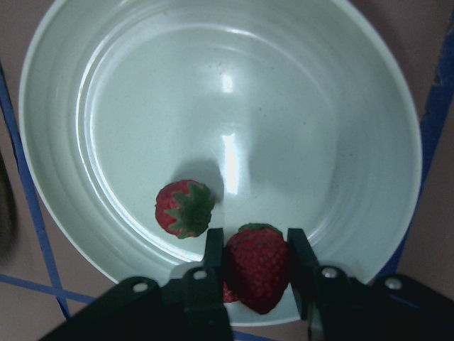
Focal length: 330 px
What 3D move, in the hand's own frame, puts the fingertips on the strawberry at (185, 202)?
(a) 35mm right, 20mm up, 10mm forward
(b) 35mm left, 20mm up, 10mm forward
Answer:
b
Quick one: fingertip distance to the plate at (277, 103)?
(a) 70mm
(b) 33mm
Answer:
a
